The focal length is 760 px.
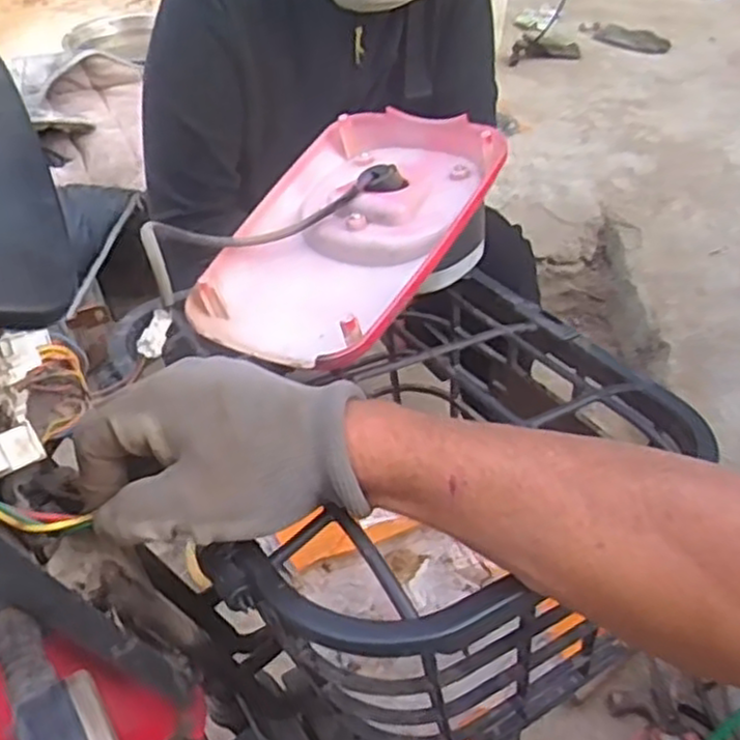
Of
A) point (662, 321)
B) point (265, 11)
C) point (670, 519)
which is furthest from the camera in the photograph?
point (662, 321)

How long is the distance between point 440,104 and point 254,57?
0.794 ft

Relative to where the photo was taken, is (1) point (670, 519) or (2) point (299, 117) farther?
(2) point (299, 117)

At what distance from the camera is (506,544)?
0.324 m

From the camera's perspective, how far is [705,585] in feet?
0.986

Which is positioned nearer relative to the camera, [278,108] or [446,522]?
[446,522]

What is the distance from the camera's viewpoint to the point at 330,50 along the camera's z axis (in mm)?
882

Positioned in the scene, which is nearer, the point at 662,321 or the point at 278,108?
the point at 278,108

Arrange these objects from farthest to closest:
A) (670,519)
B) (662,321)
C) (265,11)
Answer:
1. (662,321)
2. (265,11)
3. (670,519)

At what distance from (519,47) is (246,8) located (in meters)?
1.486

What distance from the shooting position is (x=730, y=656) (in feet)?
1.012

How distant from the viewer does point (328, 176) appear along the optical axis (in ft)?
1.953

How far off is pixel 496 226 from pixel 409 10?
0.294 m

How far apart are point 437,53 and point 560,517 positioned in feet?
2.562

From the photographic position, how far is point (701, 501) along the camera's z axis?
1.015ft

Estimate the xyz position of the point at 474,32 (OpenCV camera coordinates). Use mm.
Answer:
(131, -424, 955)

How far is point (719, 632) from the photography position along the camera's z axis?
30.5 cm

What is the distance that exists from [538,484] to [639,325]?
129.5cm

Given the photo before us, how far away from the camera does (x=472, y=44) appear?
3.149 ft

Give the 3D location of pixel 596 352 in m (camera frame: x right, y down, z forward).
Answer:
(0.149, -0.011, 0.499)

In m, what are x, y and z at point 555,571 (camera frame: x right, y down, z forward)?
(0.078, 0.085, 0.321)

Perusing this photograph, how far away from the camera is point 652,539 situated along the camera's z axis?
306 millimetres

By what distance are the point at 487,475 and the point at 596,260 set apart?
146.7cm
